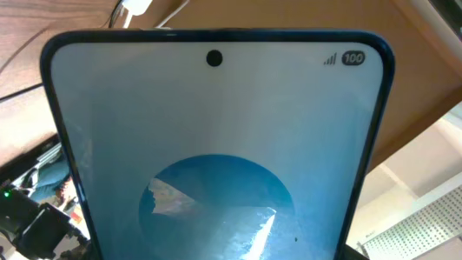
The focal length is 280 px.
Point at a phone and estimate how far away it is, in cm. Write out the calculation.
Pixel: (217, 121)
Endpoints: (71, 172), (365, 170)
Size in the image = sqrt((365 - 71)^2 + (172 - 170)^2) = 294 px
True size: about 7.7 cm
Depth = focal length * true size / size in the image = 280 * 7.7 / 294 = 7.3 cm
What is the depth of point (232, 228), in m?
0.081
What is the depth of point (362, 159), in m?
0.071
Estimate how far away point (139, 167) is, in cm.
7.3
